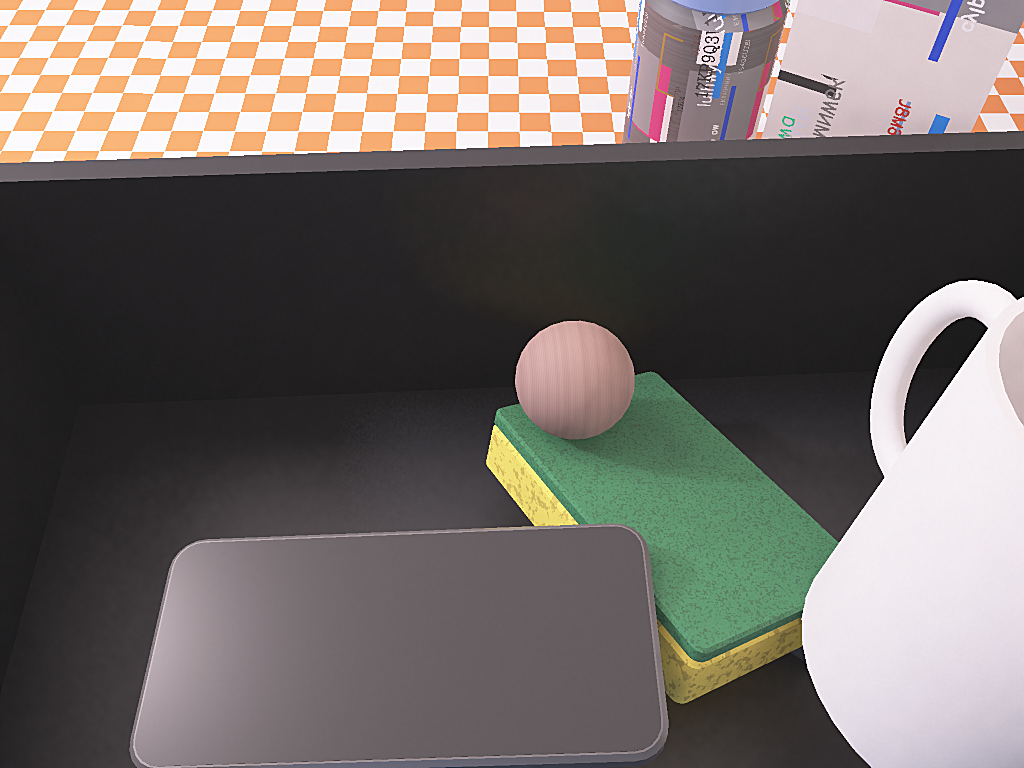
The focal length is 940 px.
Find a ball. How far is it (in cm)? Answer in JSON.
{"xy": [575, 380], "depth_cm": 29.6}
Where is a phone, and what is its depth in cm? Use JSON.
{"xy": [407, 652], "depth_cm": 25.9}
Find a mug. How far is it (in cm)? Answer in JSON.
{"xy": [934, 559], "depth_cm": 21.1}
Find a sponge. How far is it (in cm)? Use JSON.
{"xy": [688, 522], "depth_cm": 29.8}
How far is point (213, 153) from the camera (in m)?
0.494
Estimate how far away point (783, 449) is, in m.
0.379
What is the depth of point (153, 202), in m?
0.308
